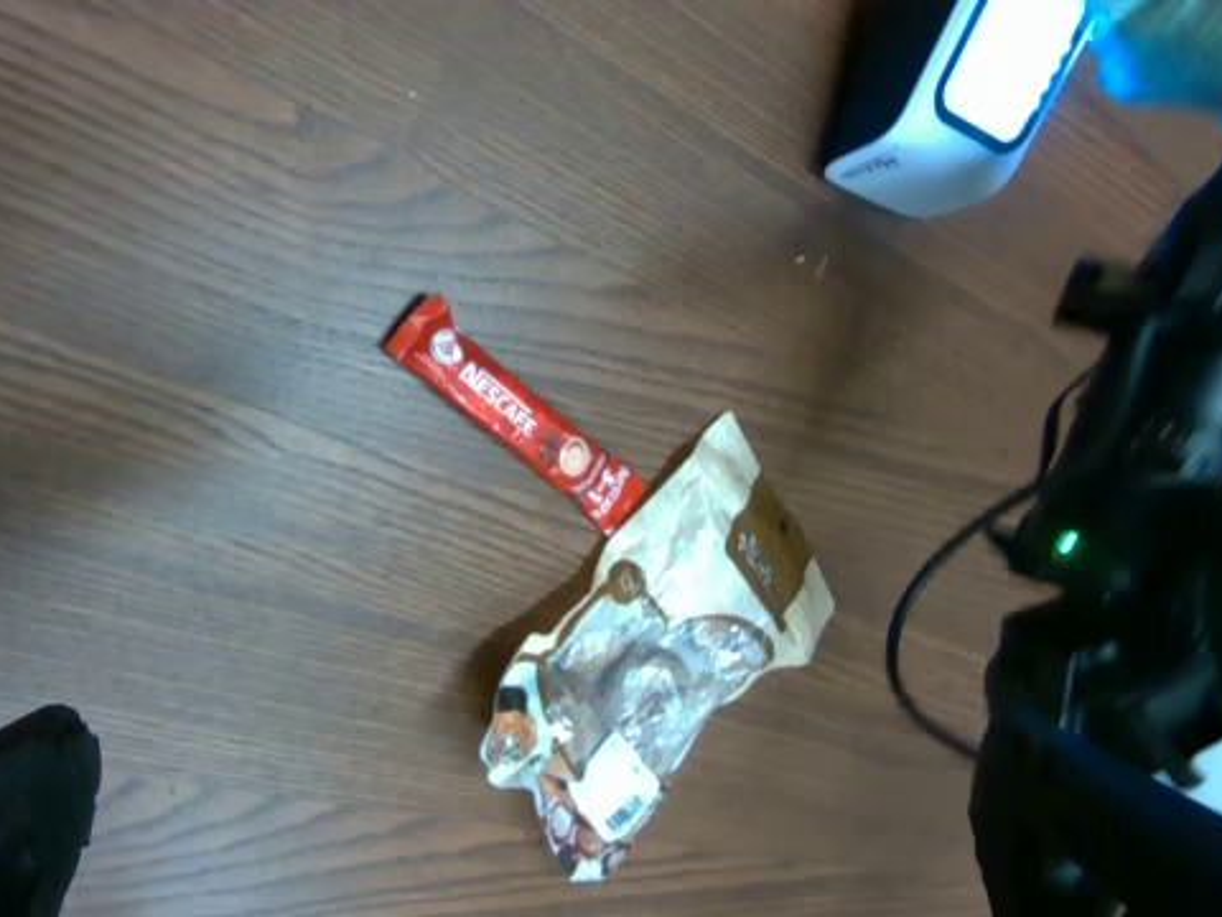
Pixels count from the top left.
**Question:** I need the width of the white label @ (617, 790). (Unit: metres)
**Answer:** 0.039

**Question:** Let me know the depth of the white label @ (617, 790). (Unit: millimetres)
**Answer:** 417

